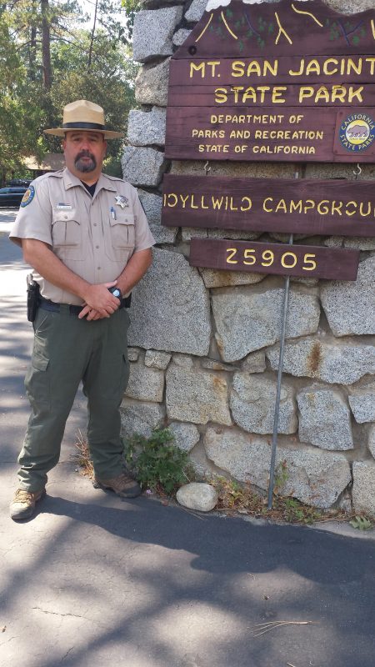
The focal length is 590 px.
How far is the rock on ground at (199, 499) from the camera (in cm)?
317.2
